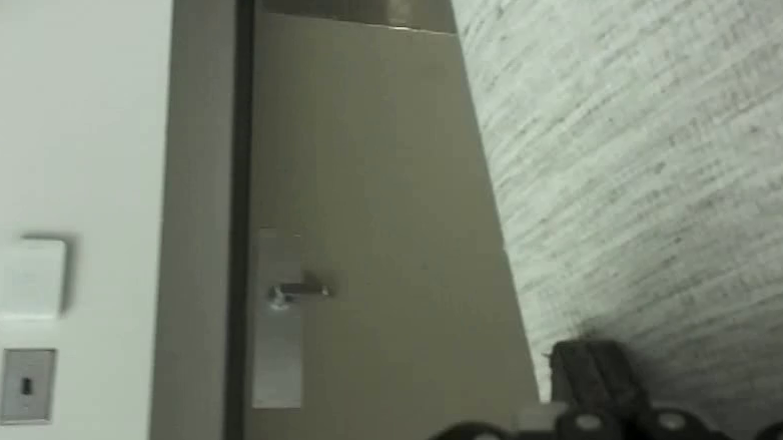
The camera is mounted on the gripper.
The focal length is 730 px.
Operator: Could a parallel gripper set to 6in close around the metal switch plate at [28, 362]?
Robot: Yes
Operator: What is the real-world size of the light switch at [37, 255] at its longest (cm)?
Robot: It's 12.9cm long.
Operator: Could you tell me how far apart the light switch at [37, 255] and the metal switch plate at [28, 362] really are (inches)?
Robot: About 6.8in apart.
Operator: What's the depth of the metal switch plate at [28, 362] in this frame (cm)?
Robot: Roughly 112.9cm from the viewpoint.
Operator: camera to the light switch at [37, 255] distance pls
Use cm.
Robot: The camera is 117.3cm from the light switch at [37, 255].
